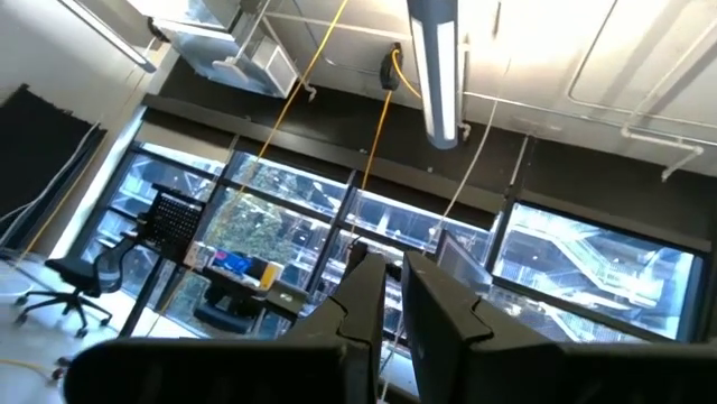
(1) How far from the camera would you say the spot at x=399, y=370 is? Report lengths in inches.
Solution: Somewhere near 50.4 in.
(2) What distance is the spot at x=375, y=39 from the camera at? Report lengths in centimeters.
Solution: 284.7 cm from the camera.
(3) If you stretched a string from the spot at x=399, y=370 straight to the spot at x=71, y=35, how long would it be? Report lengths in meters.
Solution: Somewhere around 4.209 m.
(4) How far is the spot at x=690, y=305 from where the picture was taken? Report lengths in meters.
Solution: Around 2.846 m.
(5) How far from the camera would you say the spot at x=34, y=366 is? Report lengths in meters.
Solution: About 2.129 m.
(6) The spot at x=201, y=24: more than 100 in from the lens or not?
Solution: yes
